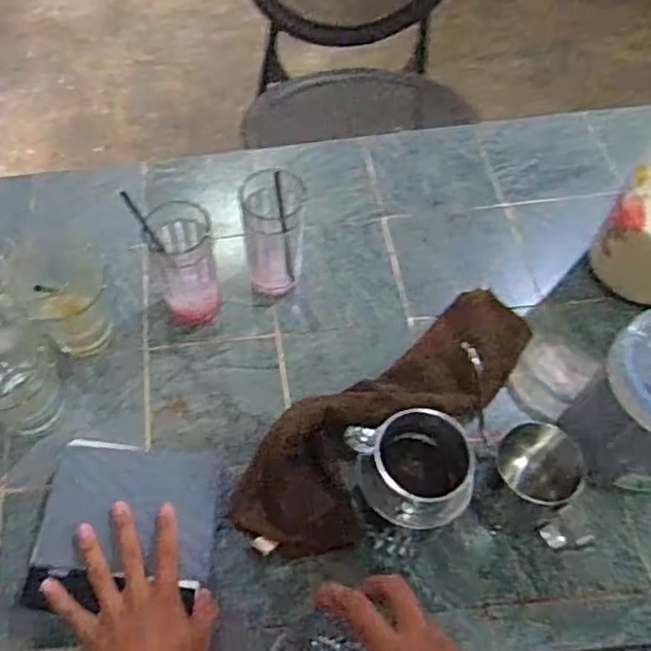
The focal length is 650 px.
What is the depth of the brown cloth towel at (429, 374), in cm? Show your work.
Opposite edges: (490, 290), (252, 537)
True size ≈ 34.3 cm
Size in pixels = √((490 - 252)² + (537 - 290)²) = 343 px
Depth = focal length × true size / size in pixels = 650 × 34.3 / 343 = 65.0 cm
